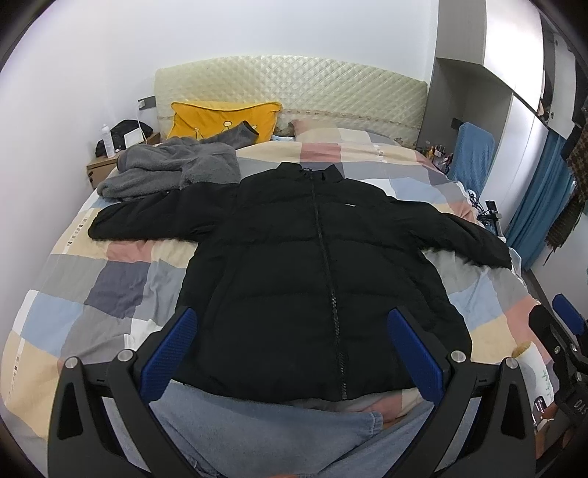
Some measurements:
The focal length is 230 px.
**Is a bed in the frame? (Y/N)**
Y.

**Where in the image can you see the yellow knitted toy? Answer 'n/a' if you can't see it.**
n/a

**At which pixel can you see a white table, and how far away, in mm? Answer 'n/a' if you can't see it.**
n/a

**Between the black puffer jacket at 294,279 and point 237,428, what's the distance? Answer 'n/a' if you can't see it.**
Just about 262 mm.

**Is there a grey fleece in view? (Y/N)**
Y.

